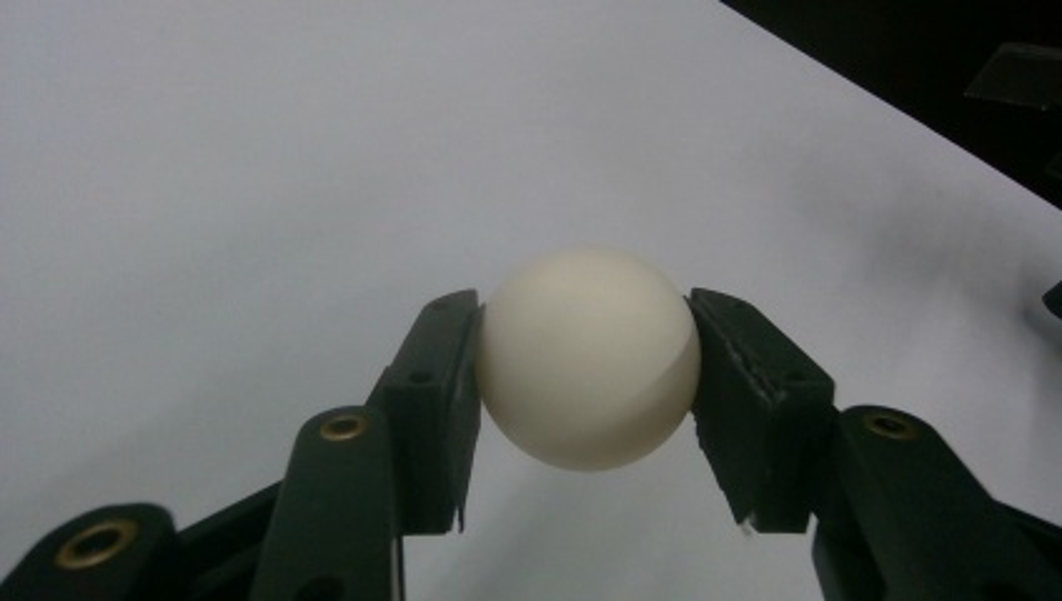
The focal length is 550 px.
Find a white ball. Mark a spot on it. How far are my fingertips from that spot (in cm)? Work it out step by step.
Where the fingertips would meet: pixel (577, 336), depth: about 11.4 cm
White ball: pixel (587, 364), depth: about 7.2 cm
Forward = object depth - fingertip depth = 7.2 - 11.4 = -4.2 cm
Right of the fingertips: about -0.2 cm
Down from the fingertips: about 0.1 cm
Total distance = sqrt(forward^2 + right^2 + down^2) = sqrt((-4.2)^2 + (-0.2)^2 + 0.1^2) = 4.2 cm
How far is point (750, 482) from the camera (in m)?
0.068
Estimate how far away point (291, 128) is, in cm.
25.3
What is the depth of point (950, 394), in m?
0.260
